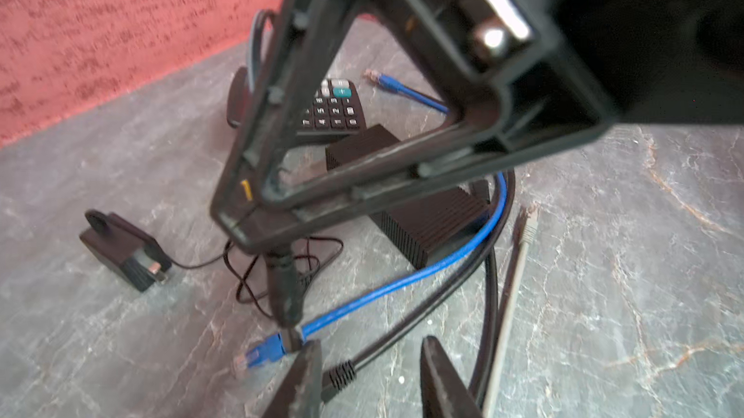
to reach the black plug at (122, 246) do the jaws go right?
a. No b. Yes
a
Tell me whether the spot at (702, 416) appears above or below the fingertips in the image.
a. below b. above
a
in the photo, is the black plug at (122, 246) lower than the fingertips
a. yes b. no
b
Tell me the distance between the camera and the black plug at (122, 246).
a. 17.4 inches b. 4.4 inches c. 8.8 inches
c
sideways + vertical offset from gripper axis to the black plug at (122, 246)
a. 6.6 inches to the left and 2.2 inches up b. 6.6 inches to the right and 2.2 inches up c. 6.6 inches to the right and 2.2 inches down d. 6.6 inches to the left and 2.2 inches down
d
